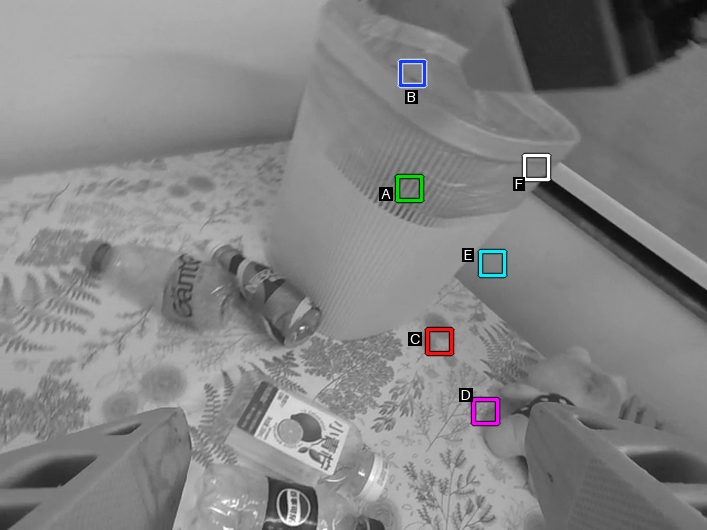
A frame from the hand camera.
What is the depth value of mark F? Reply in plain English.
Somewhere near 39.6 cm.
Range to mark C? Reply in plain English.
Looks like 59.2 cm.
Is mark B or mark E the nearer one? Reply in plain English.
Should be mark B.
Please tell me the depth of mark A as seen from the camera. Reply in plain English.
I'd estimate 36.8 cm.
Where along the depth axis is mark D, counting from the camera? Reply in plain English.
That's 53.6 cm.
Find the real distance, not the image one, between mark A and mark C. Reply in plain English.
~28.9 cm
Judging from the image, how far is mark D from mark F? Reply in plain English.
I get 30.5 cm.
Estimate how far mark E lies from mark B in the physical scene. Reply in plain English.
About 40.5 cm apart.
